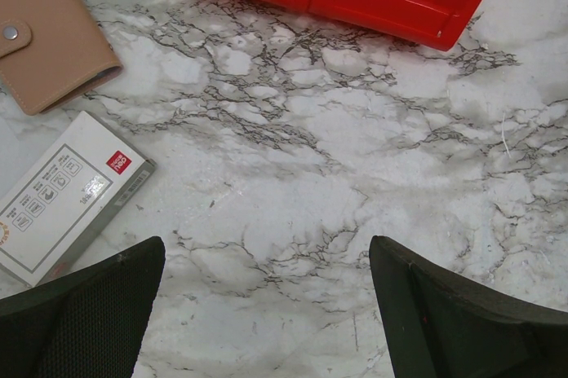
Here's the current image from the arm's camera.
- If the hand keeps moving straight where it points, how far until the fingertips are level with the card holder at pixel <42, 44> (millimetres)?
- 167 millimeters
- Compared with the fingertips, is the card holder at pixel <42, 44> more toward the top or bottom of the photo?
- top
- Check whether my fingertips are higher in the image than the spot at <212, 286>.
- yes
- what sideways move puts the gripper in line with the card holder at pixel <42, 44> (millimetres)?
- 165 millimeters to the left
